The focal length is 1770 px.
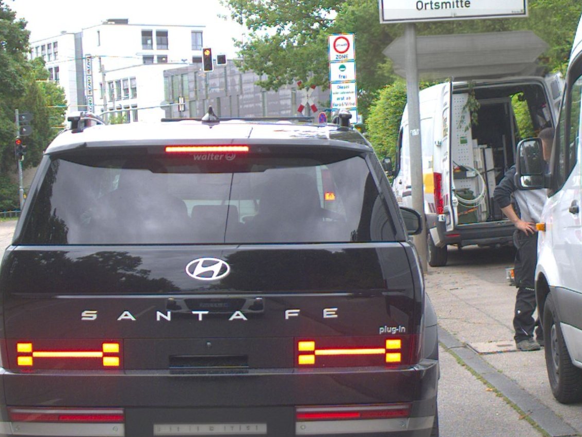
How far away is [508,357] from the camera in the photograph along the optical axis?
13.9 m

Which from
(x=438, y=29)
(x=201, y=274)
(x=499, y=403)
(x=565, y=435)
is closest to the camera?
(x=201, y=274)

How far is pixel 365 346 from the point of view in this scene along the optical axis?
667 centimetres

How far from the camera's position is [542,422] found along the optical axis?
416 inches

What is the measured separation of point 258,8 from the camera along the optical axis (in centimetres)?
6404

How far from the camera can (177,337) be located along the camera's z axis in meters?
6.69

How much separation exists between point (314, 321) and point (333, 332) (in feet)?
0.46

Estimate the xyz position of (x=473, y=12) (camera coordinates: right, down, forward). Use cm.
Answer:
(248, -277, 2393)

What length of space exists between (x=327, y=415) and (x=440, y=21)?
17830mm

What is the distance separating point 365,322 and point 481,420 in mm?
4225

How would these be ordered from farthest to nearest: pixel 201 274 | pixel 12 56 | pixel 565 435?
pixel 12 56, pixel 565 435, pixel 201 274

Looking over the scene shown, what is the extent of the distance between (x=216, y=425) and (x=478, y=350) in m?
8.16

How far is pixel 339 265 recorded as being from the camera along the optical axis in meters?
6.68

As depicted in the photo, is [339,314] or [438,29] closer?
[339,314]

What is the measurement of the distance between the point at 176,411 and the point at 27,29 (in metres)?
56.1

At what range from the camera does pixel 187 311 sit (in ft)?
21.4

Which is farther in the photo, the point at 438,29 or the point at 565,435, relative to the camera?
the point at 438,29

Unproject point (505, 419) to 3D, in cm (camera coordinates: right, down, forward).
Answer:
(131, 121, 1079)

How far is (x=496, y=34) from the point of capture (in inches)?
941

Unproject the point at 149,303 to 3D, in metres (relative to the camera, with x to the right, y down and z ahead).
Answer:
(-0.53, 0.32, 6.65)

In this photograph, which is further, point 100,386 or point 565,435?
point 565,435

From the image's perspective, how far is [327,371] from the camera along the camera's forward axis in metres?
6.67

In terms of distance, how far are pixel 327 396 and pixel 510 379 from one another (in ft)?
19.9
